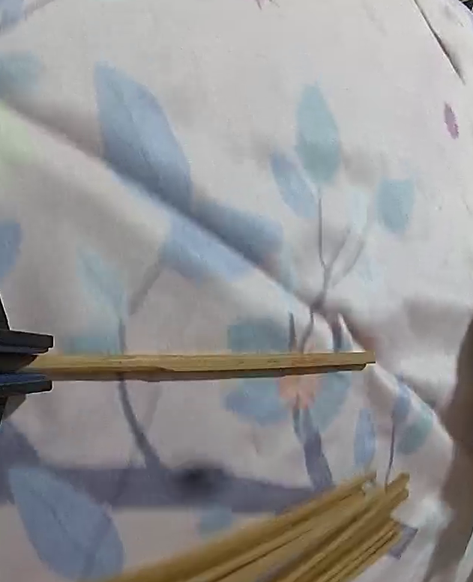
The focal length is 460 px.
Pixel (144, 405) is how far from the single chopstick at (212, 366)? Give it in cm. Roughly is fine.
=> Roughly 3 cm.
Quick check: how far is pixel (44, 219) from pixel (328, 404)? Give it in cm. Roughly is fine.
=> Roughly 14 cm.
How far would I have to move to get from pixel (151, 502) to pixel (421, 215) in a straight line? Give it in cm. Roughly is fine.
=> Roughly 21 cm.
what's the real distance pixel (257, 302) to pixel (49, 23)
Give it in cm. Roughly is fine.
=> Roughly 12 cm.
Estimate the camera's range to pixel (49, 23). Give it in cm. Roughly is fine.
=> Roughly 12 cm.
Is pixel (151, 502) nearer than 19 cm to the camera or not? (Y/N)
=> Y.
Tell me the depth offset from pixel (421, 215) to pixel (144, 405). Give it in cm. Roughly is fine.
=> Roughly -11 cm.
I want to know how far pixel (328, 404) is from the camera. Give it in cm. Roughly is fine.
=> Roughly 20 cm.
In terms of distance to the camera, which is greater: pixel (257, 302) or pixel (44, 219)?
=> Pixel (257, 302).
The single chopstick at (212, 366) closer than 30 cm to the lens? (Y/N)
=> Y.
